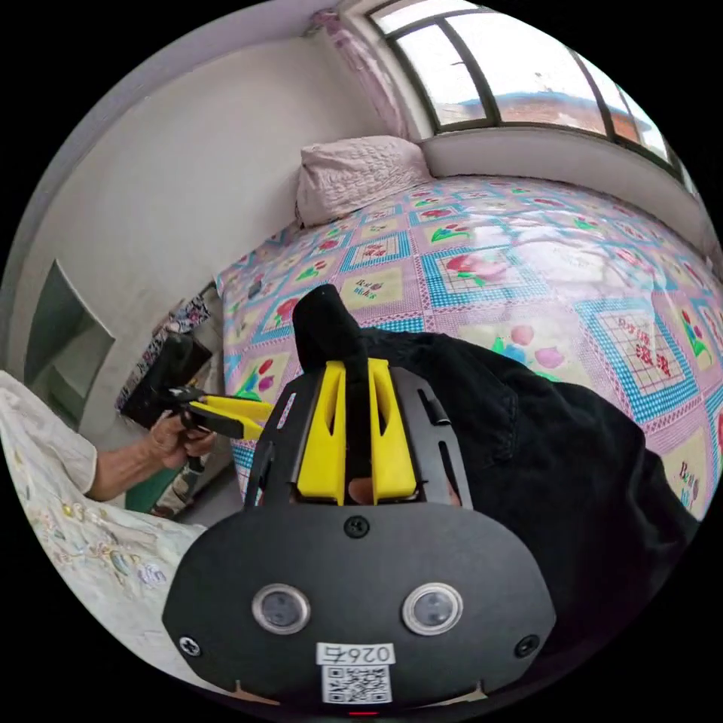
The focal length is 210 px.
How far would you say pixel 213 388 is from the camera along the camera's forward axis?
1399 mm

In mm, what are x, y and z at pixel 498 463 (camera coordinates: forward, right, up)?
(223, 173, -121)

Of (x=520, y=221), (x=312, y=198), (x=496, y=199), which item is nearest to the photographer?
(x=520, y=221)

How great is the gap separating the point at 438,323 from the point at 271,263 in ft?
4.869

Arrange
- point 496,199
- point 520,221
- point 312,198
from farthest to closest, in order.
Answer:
point 312,198 > point 496,199 > point 520,221

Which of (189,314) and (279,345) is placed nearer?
(279,345)

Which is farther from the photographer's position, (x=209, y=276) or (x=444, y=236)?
(x=209, y=276)

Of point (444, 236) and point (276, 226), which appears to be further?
point (276, 226)

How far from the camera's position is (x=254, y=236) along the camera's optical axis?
1.711 m

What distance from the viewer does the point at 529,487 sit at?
0.615 feet

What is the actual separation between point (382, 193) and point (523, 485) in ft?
6.673

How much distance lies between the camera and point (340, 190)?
1.331 metres

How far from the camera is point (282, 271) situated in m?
1.105

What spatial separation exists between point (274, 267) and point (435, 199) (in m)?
1.122

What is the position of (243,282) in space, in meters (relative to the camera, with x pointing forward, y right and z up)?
(1.454, -0.949, 0.684)

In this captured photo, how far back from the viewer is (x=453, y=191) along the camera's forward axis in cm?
104.0

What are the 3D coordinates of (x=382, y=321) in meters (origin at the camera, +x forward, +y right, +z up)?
(0.487, 0.044, 0.108)

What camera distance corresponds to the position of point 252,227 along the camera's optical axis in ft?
5.421

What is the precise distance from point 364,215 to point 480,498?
161.6cm

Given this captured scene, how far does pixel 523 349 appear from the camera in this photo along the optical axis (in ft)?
1.007

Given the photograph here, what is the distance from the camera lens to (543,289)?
35.9 centimetres

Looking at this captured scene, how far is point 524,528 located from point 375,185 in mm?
2094

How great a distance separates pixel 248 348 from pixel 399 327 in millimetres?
538
